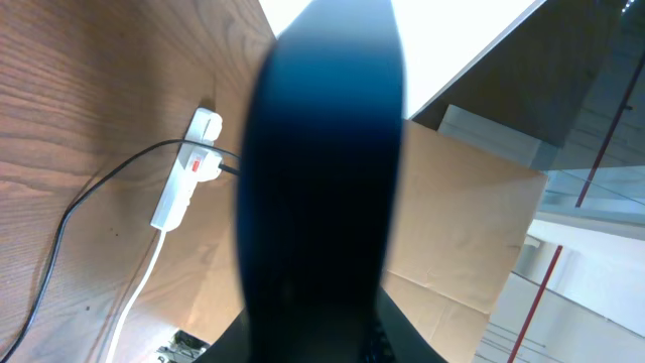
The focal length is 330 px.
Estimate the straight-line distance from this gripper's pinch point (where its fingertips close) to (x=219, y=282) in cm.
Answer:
91.1

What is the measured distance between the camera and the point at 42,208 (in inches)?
12.16

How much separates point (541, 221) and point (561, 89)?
5.613 feet

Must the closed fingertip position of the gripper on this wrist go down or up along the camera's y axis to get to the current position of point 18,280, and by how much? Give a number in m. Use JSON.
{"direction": "down", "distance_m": 0.063}

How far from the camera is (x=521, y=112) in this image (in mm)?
839

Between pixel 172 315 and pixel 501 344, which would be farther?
pixel 501 344

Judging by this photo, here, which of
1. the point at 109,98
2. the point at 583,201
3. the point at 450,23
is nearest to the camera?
the point at 109,98

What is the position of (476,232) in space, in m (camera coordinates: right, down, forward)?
(0.397, 0.133, 0.859)

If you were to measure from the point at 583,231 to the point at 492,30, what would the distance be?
2.020 meters

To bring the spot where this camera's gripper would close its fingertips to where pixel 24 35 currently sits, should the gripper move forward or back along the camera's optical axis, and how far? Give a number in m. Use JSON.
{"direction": "forward", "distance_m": 0.138}

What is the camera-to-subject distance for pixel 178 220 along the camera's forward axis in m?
0.555

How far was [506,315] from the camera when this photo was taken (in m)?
2.581

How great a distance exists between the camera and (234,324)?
0.069 metres

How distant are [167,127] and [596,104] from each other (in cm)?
282.0

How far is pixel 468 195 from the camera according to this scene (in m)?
0.864

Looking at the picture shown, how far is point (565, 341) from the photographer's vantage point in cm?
249.9

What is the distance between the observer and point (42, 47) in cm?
24.9

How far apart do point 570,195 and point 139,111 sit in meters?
2.718

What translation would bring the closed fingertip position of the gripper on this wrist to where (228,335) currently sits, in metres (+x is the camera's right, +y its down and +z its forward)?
(-0.018, -0.003, -0.031)

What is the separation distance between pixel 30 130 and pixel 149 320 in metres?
0.538

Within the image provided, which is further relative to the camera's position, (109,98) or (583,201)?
(583,201)

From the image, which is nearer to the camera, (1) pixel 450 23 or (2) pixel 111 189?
(2) pixel 111 189

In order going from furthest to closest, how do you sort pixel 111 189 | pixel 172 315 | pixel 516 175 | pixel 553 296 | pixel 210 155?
pixel 553 296 > pixel 516 175 > pixel 172 315 > pixel 210 155 > pixel 111 189

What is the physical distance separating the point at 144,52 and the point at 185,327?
2.707 ft

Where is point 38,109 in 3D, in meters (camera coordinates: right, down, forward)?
(-0.235, -0.059, 0.265)

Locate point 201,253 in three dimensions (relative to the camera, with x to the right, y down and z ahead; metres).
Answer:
(-0.309, 0.178, 0.811)

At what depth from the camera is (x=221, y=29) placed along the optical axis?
483mm
